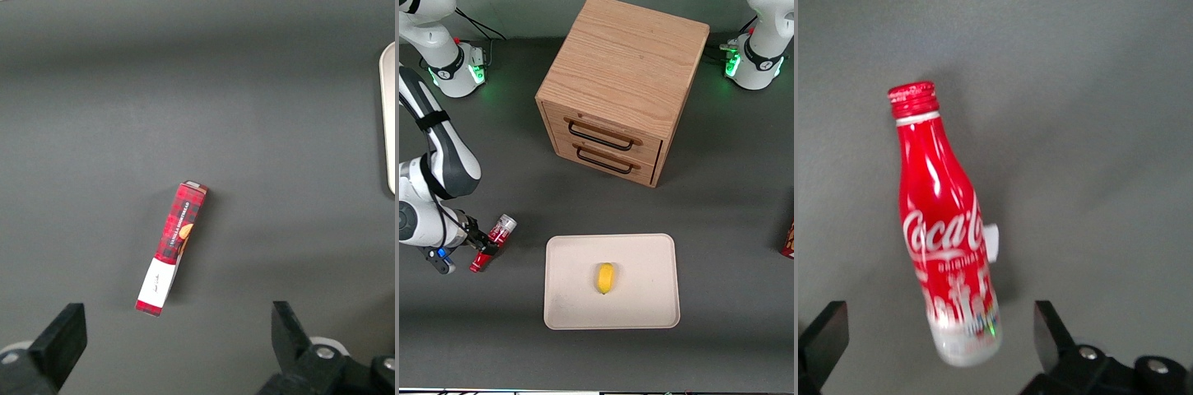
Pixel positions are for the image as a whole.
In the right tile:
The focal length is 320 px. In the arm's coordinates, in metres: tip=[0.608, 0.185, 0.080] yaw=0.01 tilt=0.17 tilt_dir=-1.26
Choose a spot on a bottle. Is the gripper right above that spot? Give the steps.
Bottle: at (941, 230)
Spot straight below the gripper: (937, 273)
Gap right in the picture ~ 0.003 m
Gap up in the picture ~ 0.027 m
Picture right, in the arm's axes = (cos(yaw), sin(yaw)) = (cos(0.01), sin(0.01)) = (1.000, 0.010)
Picture up, in the arm's axes = (-sin(yaw), cos(yaw)) = (-0.010, 1.000)
Move = gap right * picture right + gap up * picture up = 0.003 * (1.000, 0.010) + 0.027 * (-0.010, 1.000) = (0.003, 0.027) m
Target = tip + move = (0.608, 0.185) + (0.003, 0.027) = (0.611, 0.212) m
Length of the move = sqrt(0.003**2 + 0.027**2) = 0.027 m
Lined up (within 0.02 m)? 0.027 >= 0.02, so no
